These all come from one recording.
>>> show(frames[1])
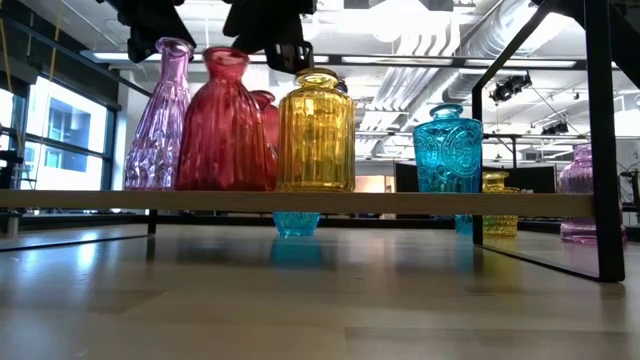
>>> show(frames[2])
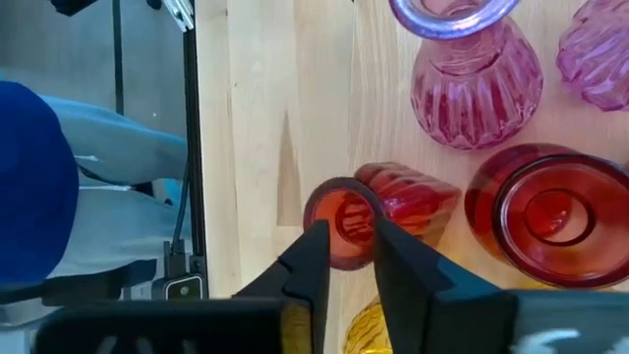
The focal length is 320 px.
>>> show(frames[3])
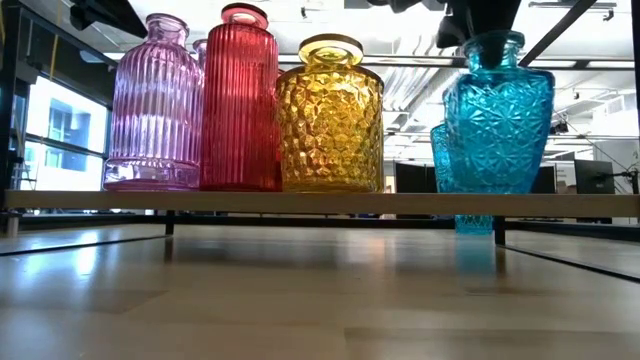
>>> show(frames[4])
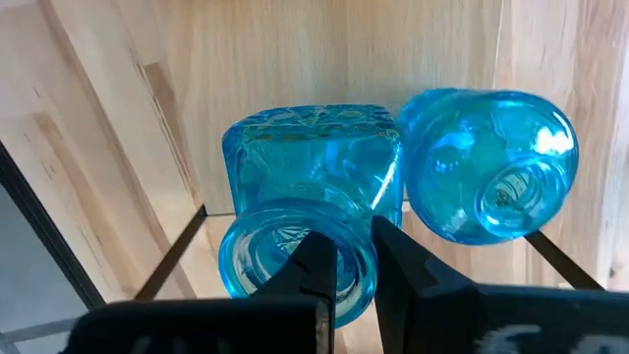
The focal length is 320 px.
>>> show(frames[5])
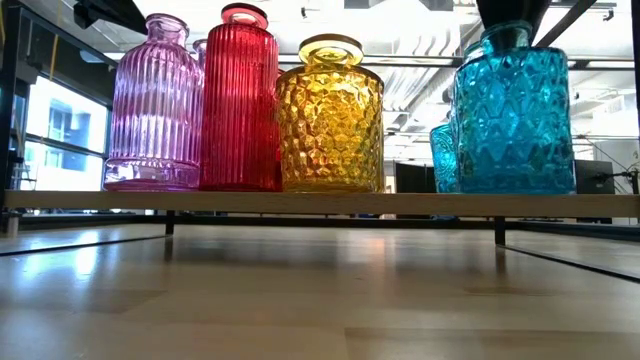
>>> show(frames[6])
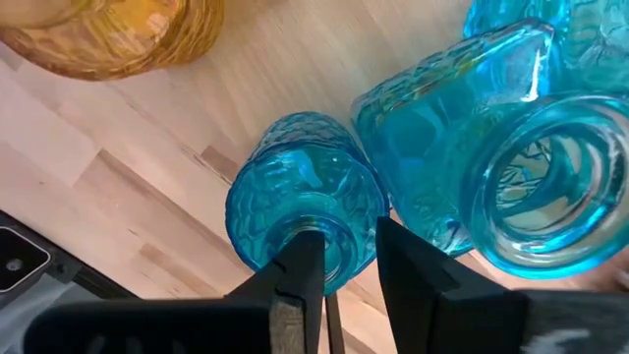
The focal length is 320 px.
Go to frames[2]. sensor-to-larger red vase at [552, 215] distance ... 108 mm
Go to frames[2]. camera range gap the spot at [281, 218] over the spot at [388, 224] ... 229 mm
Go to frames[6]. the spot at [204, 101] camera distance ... 228 mm
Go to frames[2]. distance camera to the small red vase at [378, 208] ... 118 mm
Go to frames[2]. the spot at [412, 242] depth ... 83 mm
